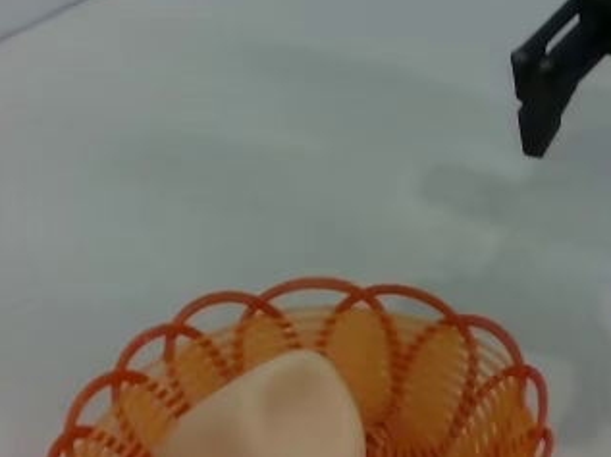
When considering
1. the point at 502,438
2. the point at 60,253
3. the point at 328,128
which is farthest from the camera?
the point at 328,128

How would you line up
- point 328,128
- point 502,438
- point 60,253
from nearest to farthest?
point 502,438
point 60,253
point 328,128

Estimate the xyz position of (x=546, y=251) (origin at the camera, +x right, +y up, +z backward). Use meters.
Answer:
(0.116, -0.011, -0.569)

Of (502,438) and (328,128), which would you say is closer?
(502,438)

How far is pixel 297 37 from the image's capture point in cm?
79.2

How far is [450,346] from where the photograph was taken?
16.79 inches

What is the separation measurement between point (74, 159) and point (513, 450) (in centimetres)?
31.8

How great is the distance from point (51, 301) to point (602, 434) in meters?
0.23

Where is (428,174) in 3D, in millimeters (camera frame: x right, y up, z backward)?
(66, 29, -628)

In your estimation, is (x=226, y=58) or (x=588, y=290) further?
(x=226, y=58)

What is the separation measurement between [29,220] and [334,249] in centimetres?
14.4

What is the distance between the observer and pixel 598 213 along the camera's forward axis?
0.61 m

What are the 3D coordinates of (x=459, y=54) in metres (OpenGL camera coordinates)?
(0.103, 0.116, -0.789)

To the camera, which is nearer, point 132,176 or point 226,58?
point 132,176

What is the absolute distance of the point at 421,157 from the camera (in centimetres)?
64.6

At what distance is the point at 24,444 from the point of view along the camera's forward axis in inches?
16.54

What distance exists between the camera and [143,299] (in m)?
0.50

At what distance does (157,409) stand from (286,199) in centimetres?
21.1

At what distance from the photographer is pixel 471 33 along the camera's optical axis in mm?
826

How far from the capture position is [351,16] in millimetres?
836

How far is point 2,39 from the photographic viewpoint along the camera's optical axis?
73.0 cm

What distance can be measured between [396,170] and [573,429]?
0.697 ft

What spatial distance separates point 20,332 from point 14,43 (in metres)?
0.31
